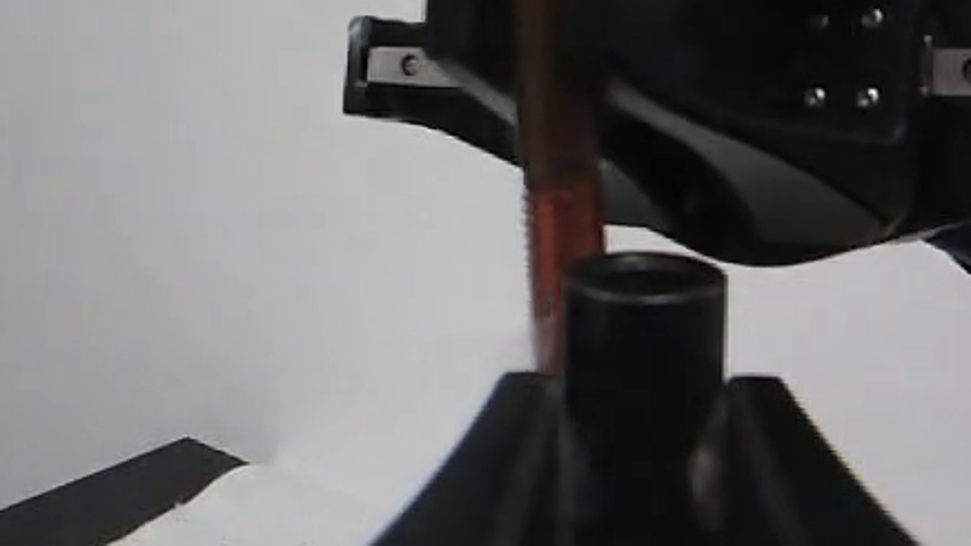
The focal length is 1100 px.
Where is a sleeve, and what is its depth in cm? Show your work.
Pixel: (642, 420)
Edge pixels: (566, 430), (713, 430)
Size in pixels = 713 − 566 = 147 px
True size ≈ 1.4 cm
Depth = focal length × true size ÷ size in pixels = 1100 × 1.4 ÷ 147 = 10.5 cm
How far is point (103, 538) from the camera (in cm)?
71.5
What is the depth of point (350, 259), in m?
0.795
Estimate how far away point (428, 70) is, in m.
0.210
